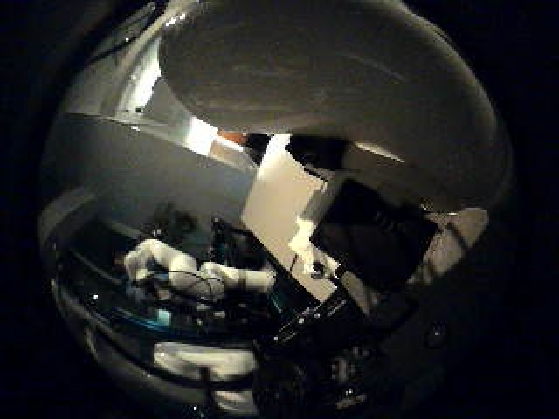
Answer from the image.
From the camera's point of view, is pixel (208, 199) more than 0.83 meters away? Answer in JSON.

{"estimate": true}

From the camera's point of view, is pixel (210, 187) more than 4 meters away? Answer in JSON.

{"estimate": false}

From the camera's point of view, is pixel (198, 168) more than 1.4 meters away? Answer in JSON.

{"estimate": true}

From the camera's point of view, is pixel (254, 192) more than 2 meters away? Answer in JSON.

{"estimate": false}

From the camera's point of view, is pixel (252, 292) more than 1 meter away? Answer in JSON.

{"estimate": false}

